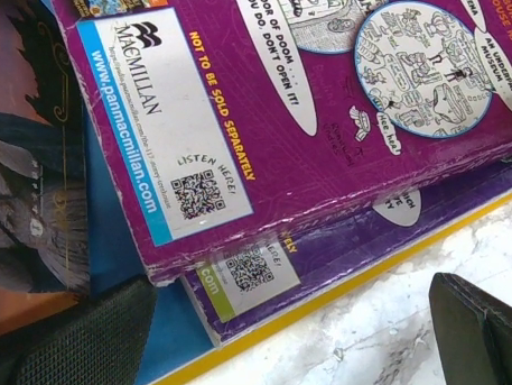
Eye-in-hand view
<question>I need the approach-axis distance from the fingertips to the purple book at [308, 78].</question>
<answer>Roughly 50 millimetres.</answer>
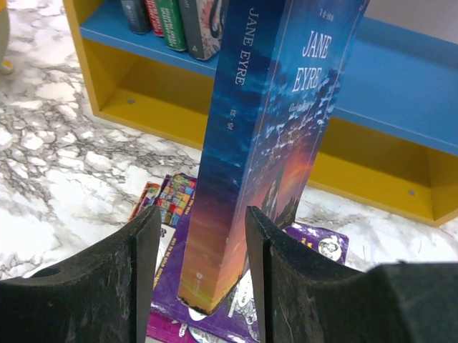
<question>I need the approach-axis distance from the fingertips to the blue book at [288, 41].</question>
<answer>Roughly 45 millimetres.</answer>
